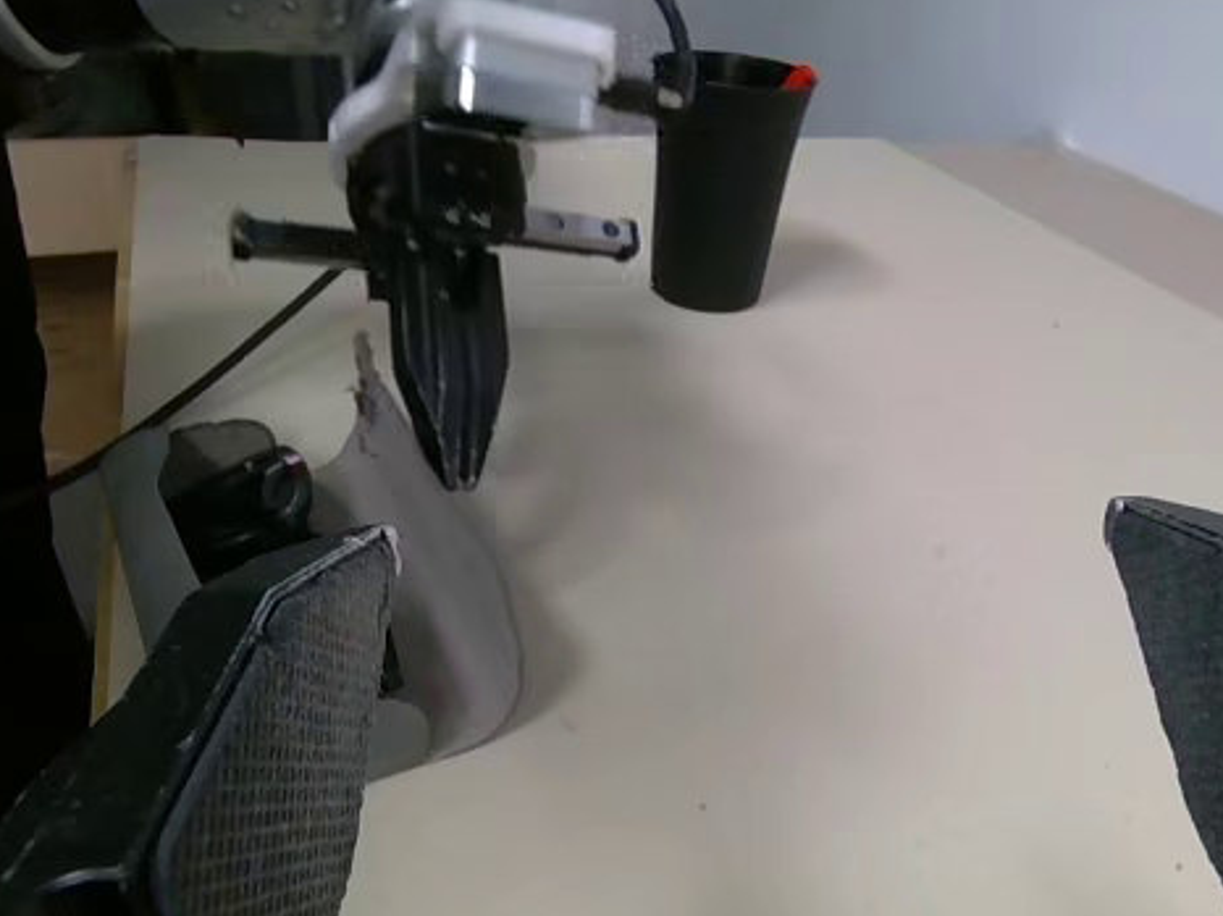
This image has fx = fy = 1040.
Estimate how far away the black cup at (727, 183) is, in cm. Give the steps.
Physical size ≈ 6.1 cm
Edge pixels: (660, 166), (780, 197)
Size in the image = sqrt((780 - 660)^2 + (197 - 166)^2) = 124 px
Depth = focal length * physical size / size in the image = 1040 * 6.1 / 124 = 51.2 cm
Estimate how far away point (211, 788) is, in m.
0.062
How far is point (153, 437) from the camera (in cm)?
32.5
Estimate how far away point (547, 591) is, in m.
0.331
